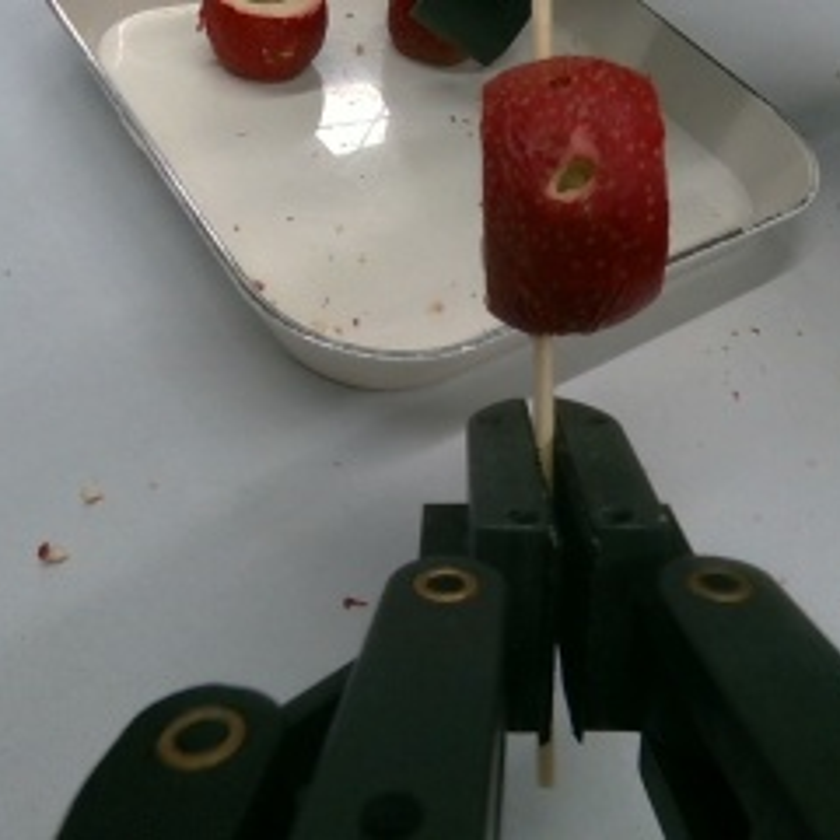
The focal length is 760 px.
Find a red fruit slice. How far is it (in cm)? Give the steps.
Pixel: (575, 218)
Edge pixels: (571, 57), (578, 330)
Span in pixels = √((578 - 571)² + (330 - 57)²) = 273 px
Real span ≈ 2.8 cm
Distance = focal length · real span / span in pixels = 760 · 2.8 / 273 = 7.8 cm
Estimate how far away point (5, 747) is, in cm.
10.0
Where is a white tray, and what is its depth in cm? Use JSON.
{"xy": [316, 166], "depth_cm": 17.3}
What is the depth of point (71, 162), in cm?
16.4
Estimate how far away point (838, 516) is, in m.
0.149
